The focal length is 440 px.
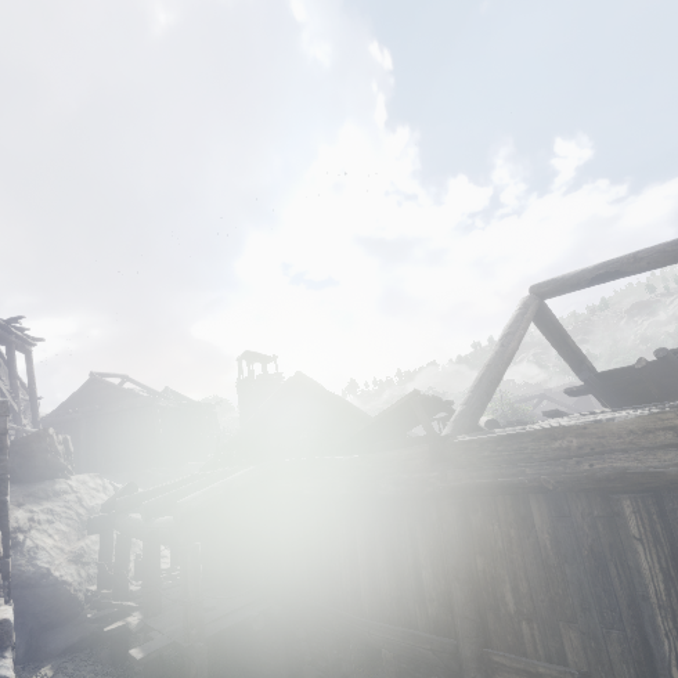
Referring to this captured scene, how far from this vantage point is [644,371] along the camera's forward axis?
11.3 metres

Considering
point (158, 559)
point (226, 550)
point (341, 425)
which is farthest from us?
point (341, 425)

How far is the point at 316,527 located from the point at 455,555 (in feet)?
11.0

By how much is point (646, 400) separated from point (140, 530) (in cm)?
1362

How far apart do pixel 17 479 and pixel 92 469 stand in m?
20.3

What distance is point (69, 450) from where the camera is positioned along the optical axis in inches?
701

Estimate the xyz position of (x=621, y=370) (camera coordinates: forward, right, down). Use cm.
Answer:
(1173, 700, 90)

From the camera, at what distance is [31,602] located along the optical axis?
11.4 metres

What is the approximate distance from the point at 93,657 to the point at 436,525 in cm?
1122

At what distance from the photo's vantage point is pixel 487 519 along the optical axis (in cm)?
628

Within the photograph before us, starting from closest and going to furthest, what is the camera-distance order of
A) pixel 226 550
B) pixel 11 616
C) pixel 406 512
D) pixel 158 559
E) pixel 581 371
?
pixel 11 616, pixel 406 512, pixel 158 559, pixel 226 550, pixel 581 371

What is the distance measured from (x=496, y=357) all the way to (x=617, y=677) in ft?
17.4

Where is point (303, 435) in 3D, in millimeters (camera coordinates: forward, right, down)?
(9243, -781, 2112)

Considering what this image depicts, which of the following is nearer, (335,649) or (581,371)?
(335,649)

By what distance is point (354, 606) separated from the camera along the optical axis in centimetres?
780

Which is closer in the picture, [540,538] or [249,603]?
[540,538]

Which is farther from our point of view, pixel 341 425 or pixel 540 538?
pixel 341 425

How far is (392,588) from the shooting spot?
728cm

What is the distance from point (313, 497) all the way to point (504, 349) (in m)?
4.91

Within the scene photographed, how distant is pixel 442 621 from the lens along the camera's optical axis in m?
6.55

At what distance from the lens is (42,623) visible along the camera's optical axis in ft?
38.1

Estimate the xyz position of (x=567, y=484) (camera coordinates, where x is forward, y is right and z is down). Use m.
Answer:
(5.53, 2.77, 1.83)

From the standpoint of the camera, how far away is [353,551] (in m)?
8.03
